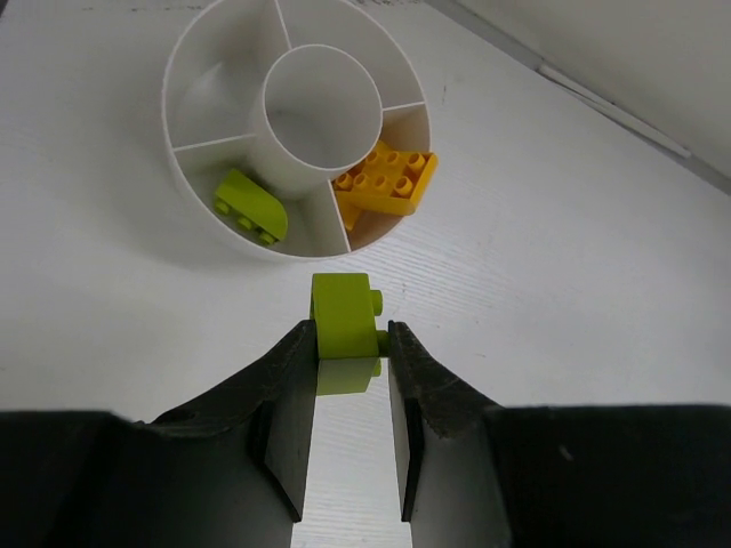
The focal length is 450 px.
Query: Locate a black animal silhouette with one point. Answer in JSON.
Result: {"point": null}
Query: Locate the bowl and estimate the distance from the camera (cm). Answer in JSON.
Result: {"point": [217, 107], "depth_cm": 29}
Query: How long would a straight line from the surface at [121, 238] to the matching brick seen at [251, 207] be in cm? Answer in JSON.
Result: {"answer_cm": 9}
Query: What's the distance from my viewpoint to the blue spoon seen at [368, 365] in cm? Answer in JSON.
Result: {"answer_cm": null}
